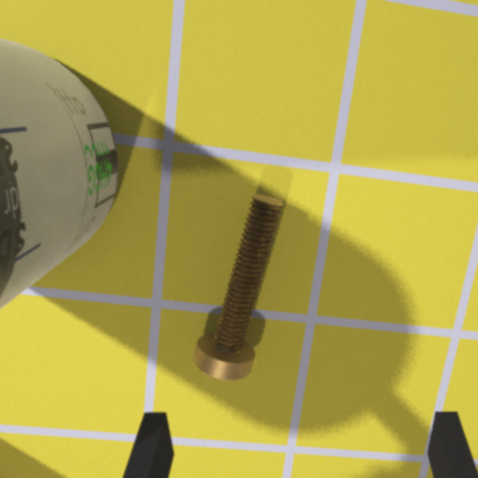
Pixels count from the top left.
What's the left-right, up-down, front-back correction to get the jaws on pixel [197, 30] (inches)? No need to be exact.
left 1 in, up 2 in, forward 4 in
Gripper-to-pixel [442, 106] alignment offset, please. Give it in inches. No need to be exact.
right 2 in, up 1 in
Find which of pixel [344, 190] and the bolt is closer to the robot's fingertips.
the bolt
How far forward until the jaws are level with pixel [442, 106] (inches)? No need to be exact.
4 in
